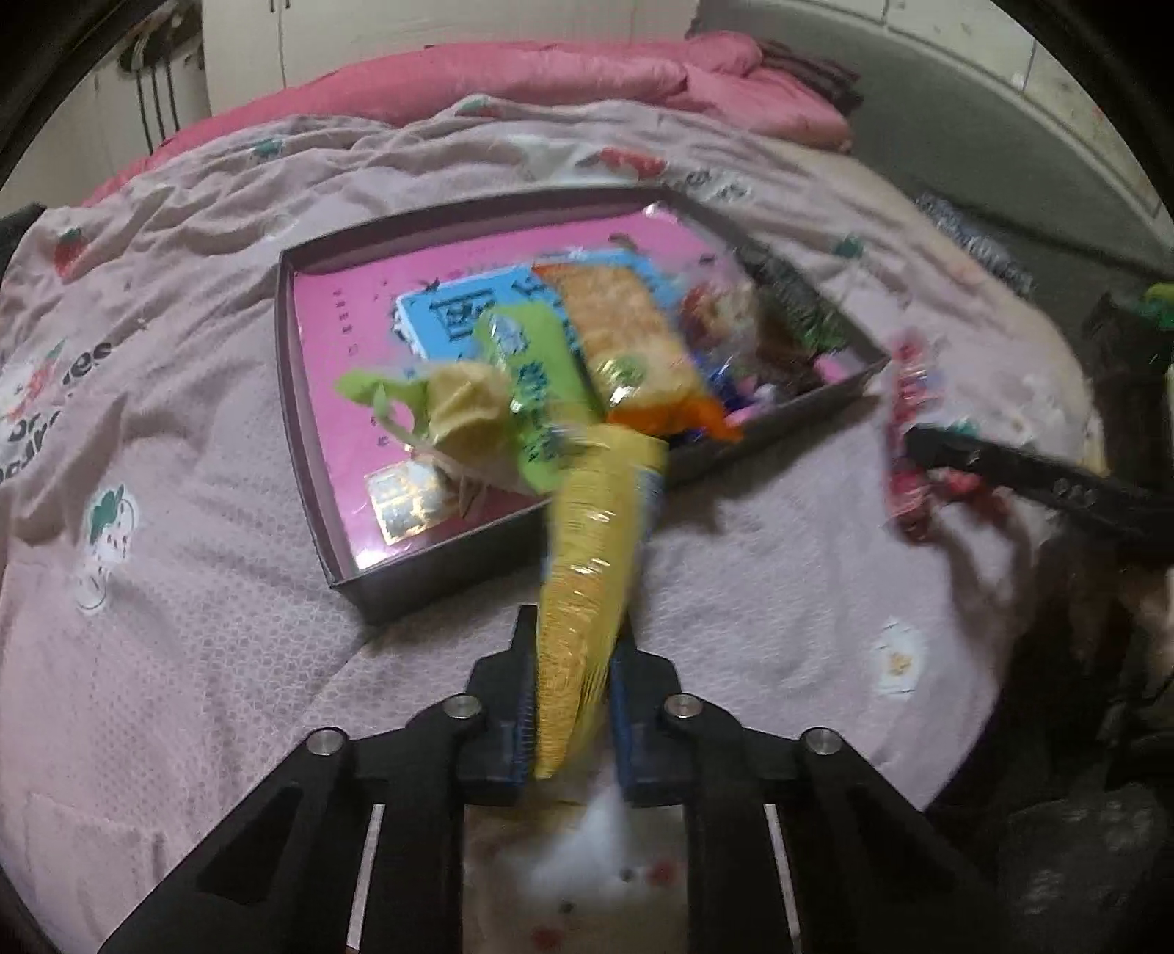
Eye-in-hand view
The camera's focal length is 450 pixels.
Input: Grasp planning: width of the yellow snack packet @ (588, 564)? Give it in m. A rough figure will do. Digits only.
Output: 0.02
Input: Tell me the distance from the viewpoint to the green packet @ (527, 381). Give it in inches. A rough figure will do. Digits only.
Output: 6
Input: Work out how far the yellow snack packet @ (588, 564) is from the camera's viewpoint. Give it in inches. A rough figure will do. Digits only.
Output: 4
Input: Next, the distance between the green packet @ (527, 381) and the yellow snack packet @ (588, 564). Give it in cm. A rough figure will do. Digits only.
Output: 8
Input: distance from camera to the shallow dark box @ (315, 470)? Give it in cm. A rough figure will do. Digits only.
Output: 15
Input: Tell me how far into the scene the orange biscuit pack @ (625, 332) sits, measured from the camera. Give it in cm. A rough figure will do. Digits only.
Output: 15
